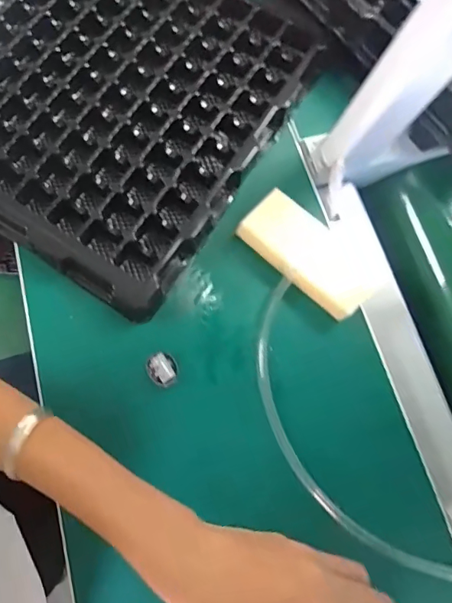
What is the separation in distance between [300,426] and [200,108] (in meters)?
0.32

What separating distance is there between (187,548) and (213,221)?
0.26 meters

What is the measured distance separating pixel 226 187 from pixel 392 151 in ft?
0.54

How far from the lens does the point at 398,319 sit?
0.51 meters

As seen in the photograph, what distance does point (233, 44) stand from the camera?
460 millimetres

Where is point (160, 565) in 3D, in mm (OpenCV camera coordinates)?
(-44, 155, 282)

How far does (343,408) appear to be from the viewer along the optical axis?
1.447 ft

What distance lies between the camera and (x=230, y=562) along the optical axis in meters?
0.29

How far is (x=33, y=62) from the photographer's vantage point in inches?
16.55

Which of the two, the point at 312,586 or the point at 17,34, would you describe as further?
the point at 17,34

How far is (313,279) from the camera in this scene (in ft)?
1.41

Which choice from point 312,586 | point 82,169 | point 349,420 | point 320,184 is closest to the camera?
point 312,586

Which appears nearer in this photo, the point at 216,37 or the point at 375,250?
the point at 216,37

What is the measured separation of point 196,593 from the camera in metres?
0.28

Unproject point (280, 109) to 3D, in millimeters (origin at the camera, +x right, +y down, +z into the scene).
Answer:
(44, -187, 452)

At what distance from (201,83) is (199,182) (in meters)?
0.11

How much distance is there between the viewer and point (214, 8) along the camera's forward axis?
46.5cm

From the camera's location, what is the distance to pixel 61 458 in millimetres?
291

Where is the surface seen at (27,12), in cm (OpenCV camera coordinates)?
(-21.1, -31.0, 43.5)

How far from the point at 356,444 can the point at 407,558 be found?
0.278ft

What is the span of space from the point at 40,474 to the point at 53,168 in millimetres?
271

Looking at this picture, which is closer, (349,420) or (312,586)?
(312,586)

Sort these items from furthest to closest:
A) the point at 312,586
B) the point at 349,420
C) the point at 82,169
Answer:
the point at 349,420 > the point at 82,169 > the point at 312,586
